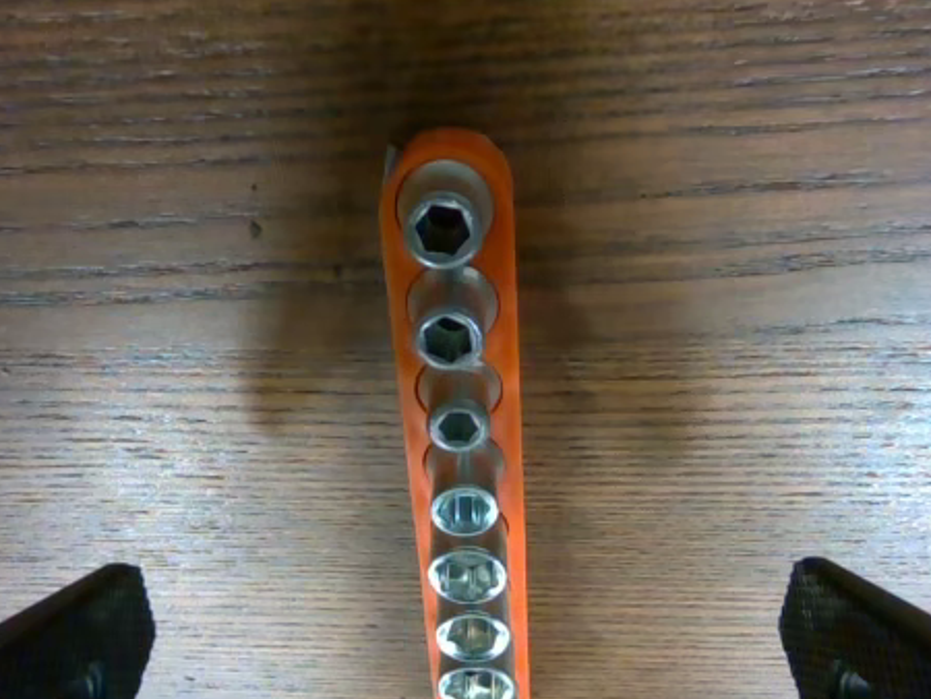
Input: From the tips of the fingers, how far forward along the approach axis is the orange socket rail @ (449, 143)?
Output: 0.4 inches.
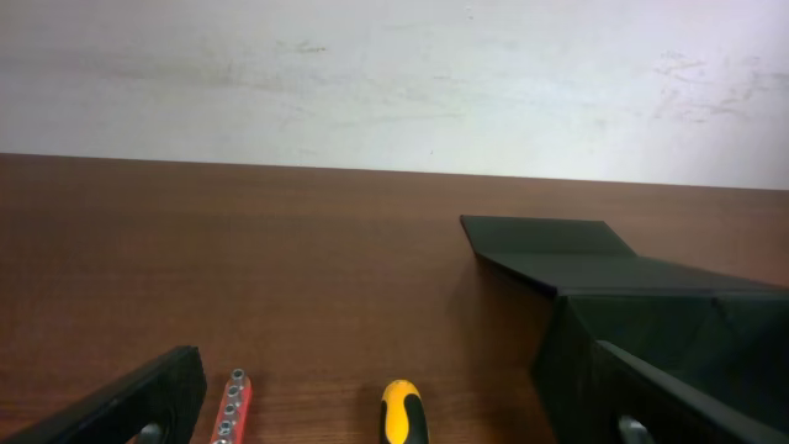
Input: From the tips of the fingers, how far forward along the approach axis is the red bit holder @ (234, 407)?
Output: 4.0 inches.
